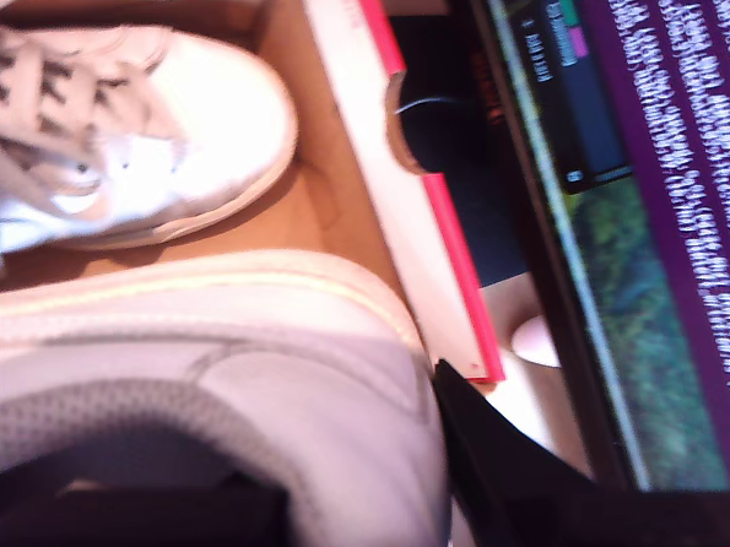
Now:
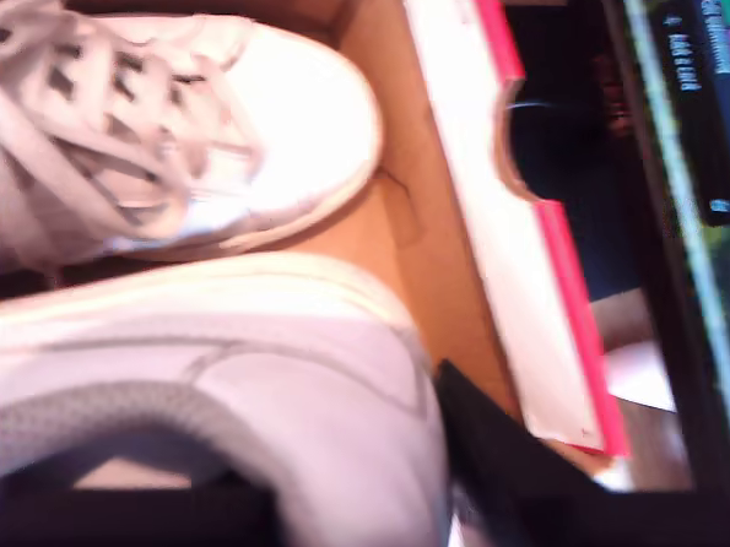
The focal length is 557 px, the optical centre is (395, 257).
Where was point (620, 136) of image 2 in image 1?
[495, 124]
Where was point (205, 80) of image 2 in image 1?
[129, 83]
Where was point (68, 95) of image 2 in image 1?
[2, 98]
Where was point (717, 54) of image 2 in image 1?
[561, 50]
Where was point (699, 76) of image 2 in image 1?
[550, 68]
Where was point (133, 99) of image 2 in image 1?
[62, 101]
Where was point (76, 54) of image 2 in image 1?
[7, 64]
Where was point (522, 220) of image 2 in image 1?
[413, 191]
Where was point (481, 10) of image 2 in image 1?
[368, 16]
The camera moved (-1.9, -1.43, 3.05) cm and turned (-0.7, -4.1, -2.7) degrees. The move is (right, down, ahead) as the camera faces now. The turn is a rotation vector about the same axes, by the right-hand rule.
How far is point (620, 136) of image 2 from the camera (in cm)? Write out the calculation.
Match in image 1: (495, 124)
Lens distortion: small
With the camera's turn undone = (495, 124) rotated by (0.7, 4.1, 2.7) degrees = (544, 120)
Disparity in x = 544 - 620 = -76 px
Pixels from centre = 544 - 395 = 149 px
Depth = (focal length * move right - pixels from centre * move ahead) / disparity = (557 * (-1.9) - 149 * 3.05) / (-76) = (-1058.3 - 454.45) / (-76) = -1512.75 / (-76) = 19.9 cm
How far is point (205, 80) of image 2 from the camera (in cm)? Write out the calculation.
Match in image 1: (129, 83)
Lens distortion: small
With the camera's turn undone = (129, 83) rotated by (0.7, 4.1, 2.7) degrees = (184, 70)
Disparity in x = 184 - 205 = -21 px
Pixels from centre = 184 - 395 = -211 px
Depth = (focal length * move right - pixels from centre * move ahead) / disparity = (557 * (-1.9) - (-211) * 3.05) / (-21) = (-1058.3 - (-643.55)) / (-21) = -414.75 / (-21) = 19.8 cm
